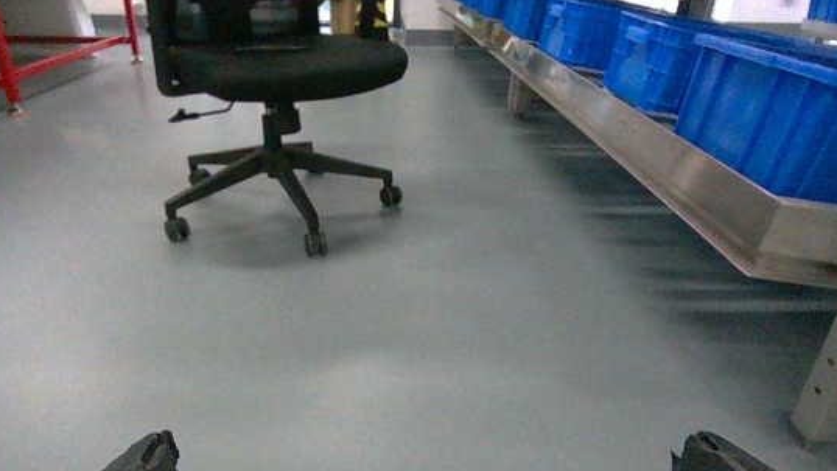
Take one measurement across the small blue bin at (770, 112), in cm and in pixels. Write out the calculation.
True size ≈ 17.3 cm
Opposite edges: (761, 185), (778, 53)
Apparent size = √((778 − 761)² + (185 − 53)²) = 133 px
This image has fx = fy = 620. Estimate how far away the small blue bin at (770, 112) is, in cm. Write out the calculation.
Distance from the camera = focal length × true size / apparent size = 620 × 17.3 / 133 = 80.6 cm
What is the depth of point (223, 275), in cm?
140.2
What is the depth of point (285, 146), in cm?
171.4
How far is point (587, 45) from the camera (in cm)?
158.0
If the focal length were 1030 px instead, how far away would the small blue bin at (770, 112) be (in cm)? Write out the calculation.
Distance from the camera = focal length × true size / apparent size = 1030 × 17.3 / 133 = 134.0 cm
